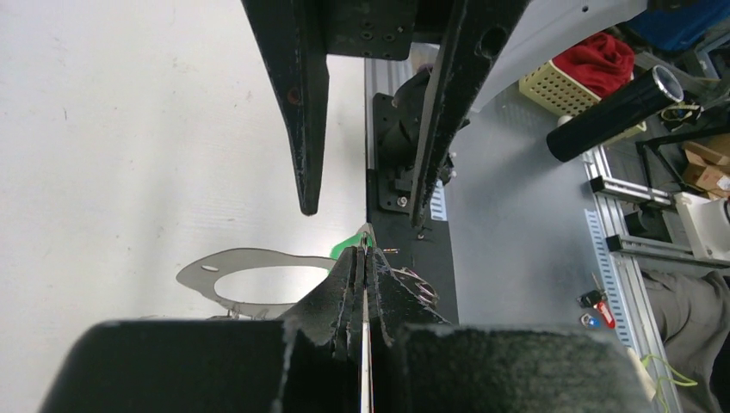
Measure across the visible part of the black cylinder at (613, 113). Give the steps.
Actual span: about 6.3 cm
Edge pixels: (605, 99), (622, 130)
Span in the image = sqrt((622 - 605)^2 + (130 - 99)^2) = 35 px
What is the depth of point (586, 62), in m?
0.792
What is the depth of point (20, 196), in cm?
34.5
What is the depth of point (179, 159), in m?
0.422
